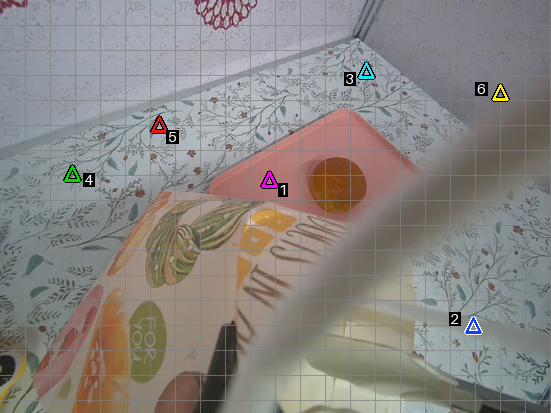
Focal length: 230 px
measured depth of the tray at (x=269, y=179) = 0.431 m
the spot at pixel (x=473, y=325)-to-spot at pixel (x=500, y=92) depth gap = 0.221 m
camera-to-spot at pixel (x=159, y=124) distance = 0.432 m
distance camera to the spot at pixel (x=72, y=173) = 0.348 m
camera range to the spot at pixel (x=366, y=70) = 0.658 m
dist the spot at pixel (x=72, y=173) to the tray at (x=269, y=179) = 0.344 m
